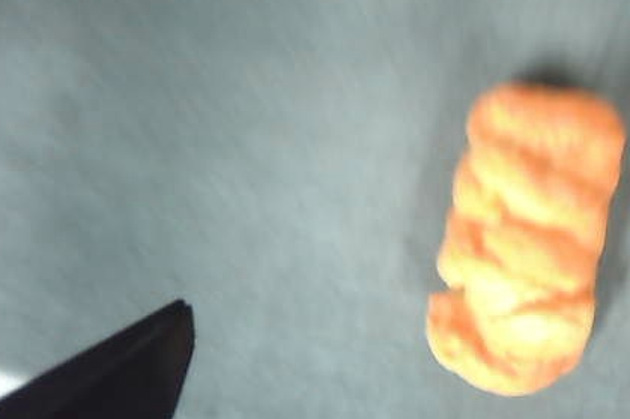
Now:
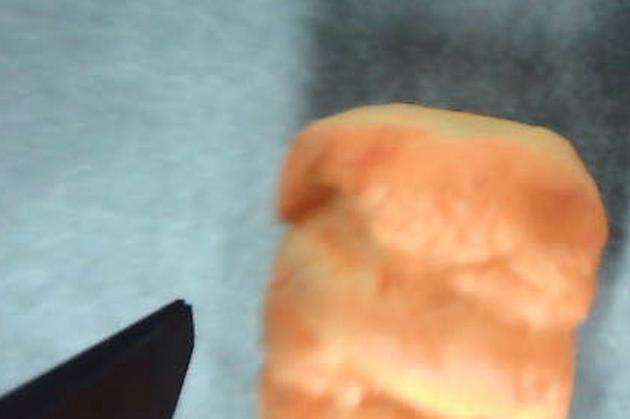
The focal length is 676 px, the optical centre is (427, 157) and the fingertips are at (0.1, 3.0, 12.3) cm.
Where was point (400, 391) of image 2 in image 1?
[522, 209]
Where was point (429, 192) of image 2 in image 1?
[542, 118]
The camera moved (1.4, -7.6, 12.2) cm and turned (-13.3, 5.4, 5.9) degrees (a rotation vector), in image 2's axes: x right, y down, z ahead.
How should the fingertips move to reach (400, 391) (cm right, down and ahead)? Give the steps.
Match in image 1: (522, 209)
Lens distortion: small
Corrected for the turn = (522, 209) rotated by (13.3, -5.4, -5.9) degrees = (455, 45)
Parallax in y = 45 - 391 = -346 px
Pixels from centre = 45 - 157 = -112 px
Depth = (focal length * move down - pixels from centre * move ahead) / parallax = (676 * (-7.6) - (-112) * 12.2) / (-346) = (-5137.6 - (-1366.4)) / (-346) = -3771.2 / (-346) = 10.9 cm
Right of the camera = (x - centre x) * depth / focal length = (400 - 427) * 10.9 / 676 = -0.4 cm
Down from the camera = (y - centre y) * depth / focal length = (391 - 157) * 10.9 / 676 = 3.8 cm
Offset = (right, down, depth) - fingertips = (-0.4, 3.8, 10.9) - (0.1, 3.0, 12.3) = (-0.5, 0.8, -1.4) cm
Between the fingers? yes
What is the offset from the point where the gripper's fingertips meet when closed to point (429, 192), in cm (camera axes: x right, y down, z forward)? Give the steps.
Match in image 1: (542, 118)
Lens distortion: small
Corrected for the turn = (542, 118) rotated by (13.3, -5.4, -5.9) degrees = (468, -52)
Parallax in y = -52 - 192 = -244 px
Pixels from centre = -52 - 157 = -209 px
Depth = (focal length * move down - pixels from centre * move ahead) / parallax = (676 * (-7.6) - (-209) * 12.2) / (-244) = (-5137.6 - (-2549.8)) / (-244) = -2587.8 / (-244) = 10.6 cm
Right of the camera = (x - centre x) * depth / focal length = (429 - 427) * 10.6 / 676 = 0.0 cm
Down from the camera = (y - centre y) * depth / focal length = (192 - 157) * 10.6 / 676 = 0.5 cm
Offset = (right, down, depth) - fingertips = (0.0, 0.5, 10.6) - (0.1, 3.0, 12.3) = (-0.1, -2.5, -1.7) cm
Between the fingers? no
